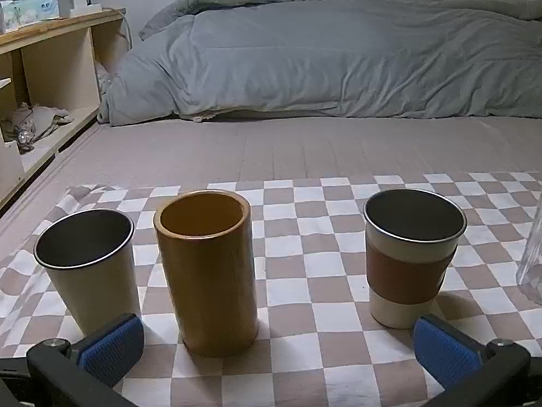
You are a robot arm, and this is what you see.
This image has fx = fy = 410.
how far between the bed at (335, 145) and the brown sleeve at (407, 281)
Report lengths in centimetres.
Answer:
65.7 centimetres
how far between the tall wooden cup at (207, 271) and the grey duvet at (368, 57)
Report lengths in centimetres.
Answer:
98.7 centimetres
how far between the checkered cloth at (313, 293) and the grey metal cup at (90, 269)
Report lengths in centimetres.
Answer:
20.5 centimetres
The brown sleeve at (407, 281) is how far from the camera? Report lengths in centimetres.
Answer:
30.3 centimetres
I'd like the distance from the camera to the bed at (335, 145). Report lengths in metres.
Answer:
0.923 metres
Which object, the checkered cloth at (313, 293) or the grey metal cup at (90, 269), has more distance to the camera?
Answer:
the checkered cloth
